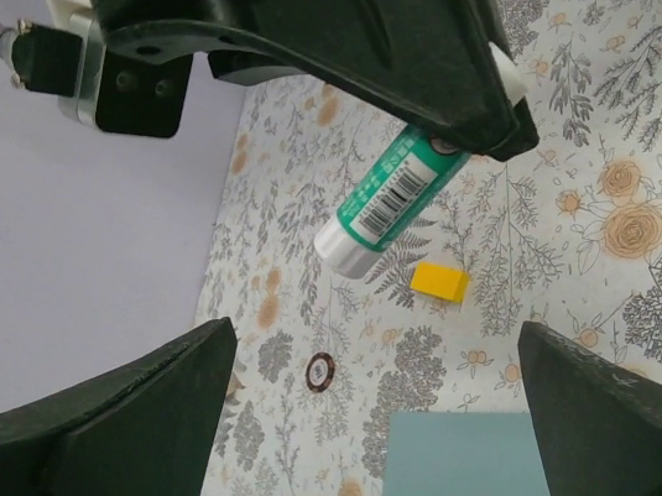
The estimated depth of the spot at 630,463 from the camera is 8 cm.
The camera sees the spot at 223,156 at a depth of 86 cm.
The camera is separated from the spot at 412,461 by 41 cm.
The distance of the spot at 302,179 from the spot at 173,84 is about 45 cm.
The camera depth at the spot at 196,448 is 12 cm.
From the look of it, the spot at 302,179 is 68 cm from the camera.
The distance of the spot at 630,463 from the spot at 196,448 is about 9 cm.
As for the spot at 438,59 and the spot at 173,84, the farther away is the spot at 173,84.
